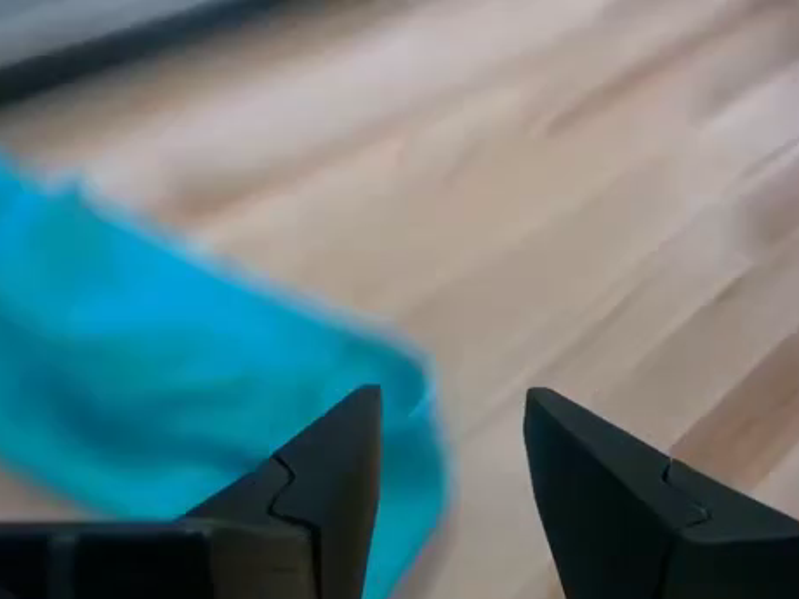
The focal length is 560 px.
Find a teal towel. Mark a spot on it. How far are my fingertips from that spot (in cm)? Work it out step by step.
Where the fingertips would meet: at (464, 415), depth: about 11.0 cm
Teal towel: at (127, 370), depth: about 22.8 cm
Forward = object depth - fingertip depth = 22.8 - 11.0 = 11.8 cm
Right of the fingertips: about -12.6 cm
Down from the fingertips: about 0.3 cm
Total distance = sqrt(forward^2 + right^2 + down^2) = sqrt(11.8^2 + (-12.6)^2 + 0.3^2) = 17.3 cm
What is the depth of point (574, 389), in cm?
29.1
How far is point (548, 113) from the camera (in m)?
0.349
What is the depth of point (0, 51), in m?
0.274
